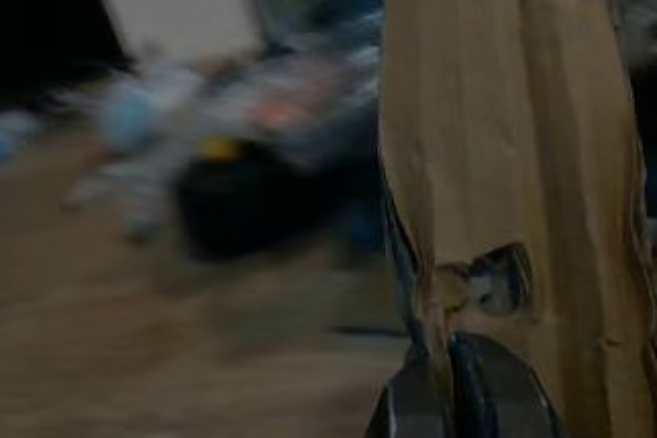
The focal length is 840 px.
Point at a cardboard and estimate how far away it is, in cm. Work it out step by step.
Location: (511, 143)
Edge pixels: (410, 288), (647, 249)
Size in the image = sqrt((647 - 410)**2 + (288 - 249)**2) = 240 px
Actual size ~ 3.8 cm
Depth = focal length * actual size / size in the image = 840 * 3.8 / 240 = 13.3 cm
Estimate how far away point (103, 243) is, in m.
0.45
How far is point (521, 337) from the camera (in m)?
0.13
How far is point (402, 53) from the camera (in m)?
0.15
